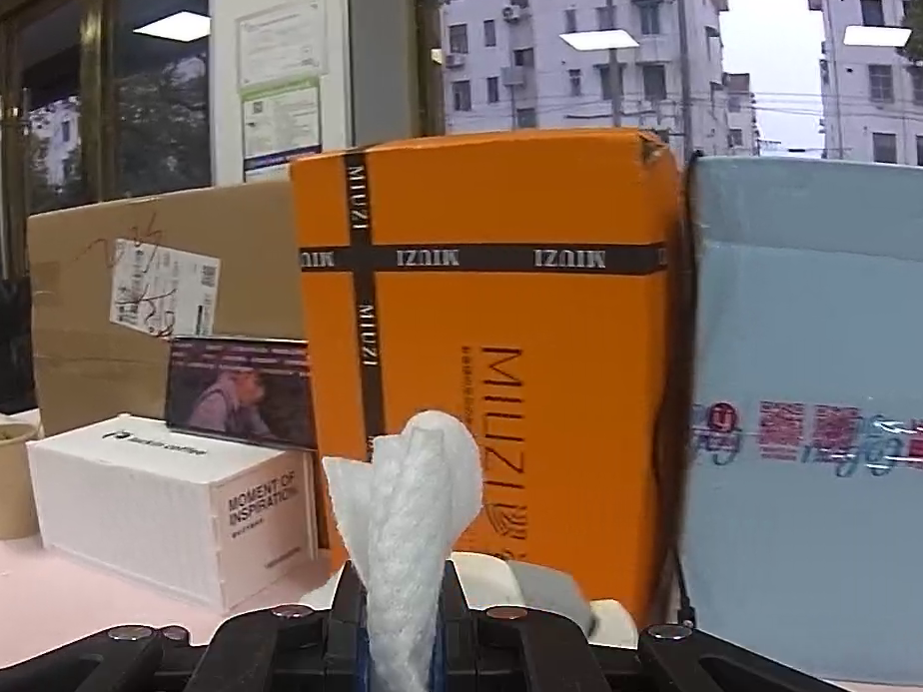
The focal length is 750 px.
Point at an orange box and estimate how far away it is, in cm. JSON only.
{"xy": [499, 281], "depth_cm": 38.4}
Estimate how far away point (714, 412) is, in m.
0.366
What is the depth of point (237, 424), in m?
0.560
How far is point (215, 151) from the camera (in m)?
2.125
